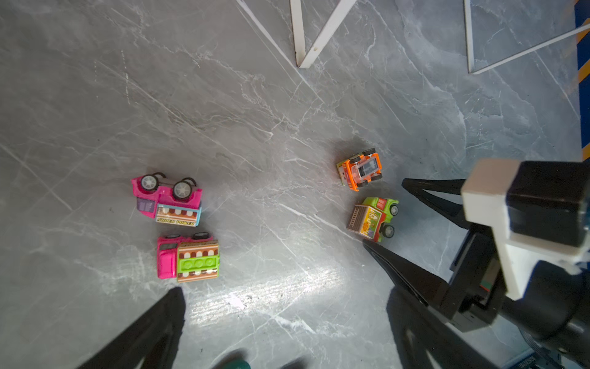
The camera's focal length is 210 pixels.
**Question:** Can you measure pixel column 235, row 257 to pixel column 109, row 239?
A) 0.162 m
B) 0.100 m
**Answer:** B

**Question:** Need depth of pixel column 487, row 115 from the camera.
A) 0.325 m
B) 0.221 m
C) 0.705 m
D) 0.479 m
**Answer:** A

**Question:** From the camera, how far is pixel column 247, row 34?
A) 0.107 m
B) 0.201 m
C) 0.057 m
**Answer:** B

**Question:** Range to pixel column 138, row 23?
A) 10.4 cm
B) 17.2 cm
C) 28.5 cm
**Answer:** B

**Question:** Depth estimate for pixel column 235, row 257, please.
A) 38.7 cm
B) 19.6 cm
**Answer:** B

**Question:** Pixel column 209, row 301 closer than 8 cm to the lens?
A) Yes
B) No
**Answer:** B

